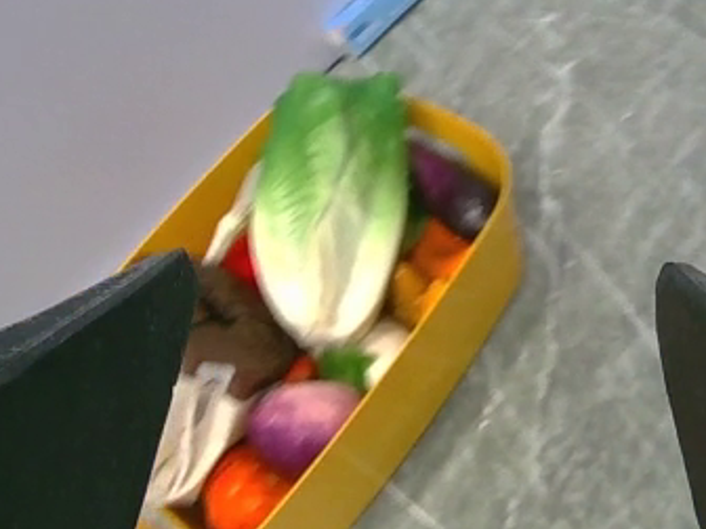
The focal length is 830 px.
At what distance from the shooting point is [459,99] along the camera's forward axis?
0.708m

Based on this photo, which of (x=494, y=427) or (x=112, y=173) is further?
(x=112, y=173)

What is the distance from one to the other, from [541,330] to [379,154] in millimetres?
173

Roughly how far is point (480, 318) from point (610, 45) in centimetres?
29.6

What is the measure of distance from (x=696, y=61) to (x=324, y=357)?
15.28 inches

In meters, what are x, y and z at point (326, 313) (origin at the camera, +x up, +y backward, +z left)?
(-0.028, -0.497, 0.014)

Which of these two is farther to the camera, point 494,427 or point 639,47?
point 639,47

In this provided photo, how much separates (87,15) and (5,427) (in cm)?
57.8

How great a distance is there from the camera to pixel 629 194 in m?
0.600

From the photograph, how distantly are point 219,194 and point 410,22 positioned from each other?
0.973 feet

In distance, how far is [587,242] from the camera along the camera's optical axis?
0.593 m

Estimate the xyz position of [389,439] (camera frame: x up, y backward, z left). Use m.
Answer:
(-0.106, -0.517, -0.024)

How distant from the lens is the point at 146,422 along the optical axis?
0.448 ft

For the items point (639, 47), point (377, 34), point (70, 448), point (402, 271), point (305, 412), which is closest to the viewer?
point (70, 448)

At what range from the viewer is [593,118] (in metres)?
0.647

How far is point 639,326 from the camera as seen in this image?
0.546 m

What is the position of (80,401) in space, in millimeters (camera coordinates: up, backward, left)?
(-17, -114, 35)

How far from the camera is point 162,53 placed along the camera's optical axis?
2.205 feet

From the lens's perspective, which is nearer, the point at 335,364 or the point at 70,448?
the point at 70,448

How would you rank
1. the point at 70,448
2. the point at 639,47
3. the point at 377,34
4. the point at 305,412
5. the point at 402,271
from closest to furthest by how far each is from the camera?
the point at 70,448 → the point at 305,412 → the point at 402,271 → the point at 639,47 → the point at 377,34

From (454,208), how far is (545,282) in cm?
10.6

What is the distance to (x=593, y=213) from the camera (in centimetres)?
60.3

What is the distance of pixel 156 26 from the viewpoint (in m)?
0.656
